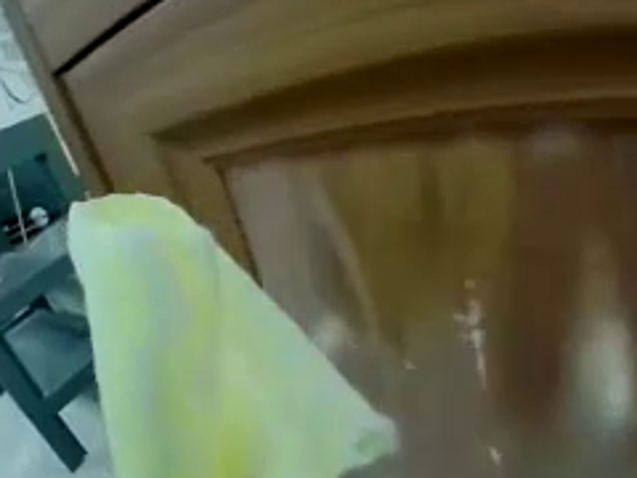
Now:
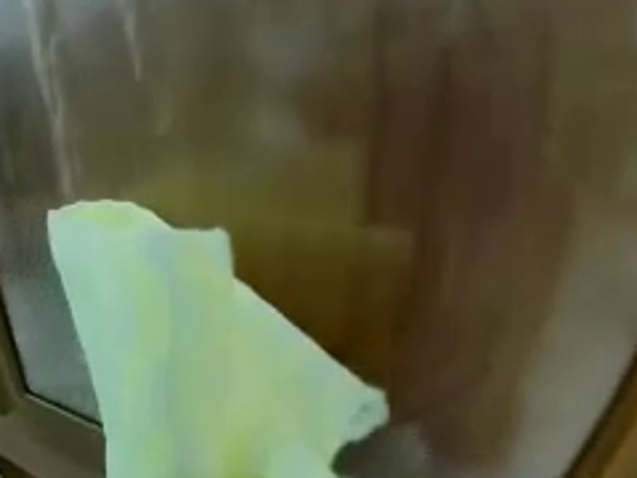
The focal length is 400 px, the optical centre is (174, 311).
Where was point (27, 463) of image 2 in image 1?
out of view
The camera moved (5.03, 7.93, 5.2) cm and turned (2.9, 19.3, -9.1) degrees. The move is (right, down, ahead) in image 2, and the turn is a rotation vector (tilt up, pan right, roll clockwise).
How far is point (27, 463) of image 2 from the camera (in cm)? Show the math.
Match in image 1: out of view, so can't triangulate
Depth: about 17.5 cm
